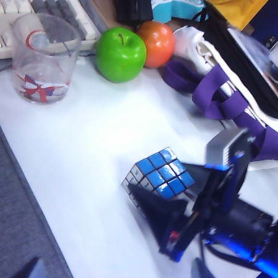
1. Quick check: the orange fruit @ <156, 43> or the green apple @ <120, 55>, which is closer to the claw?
The green apple
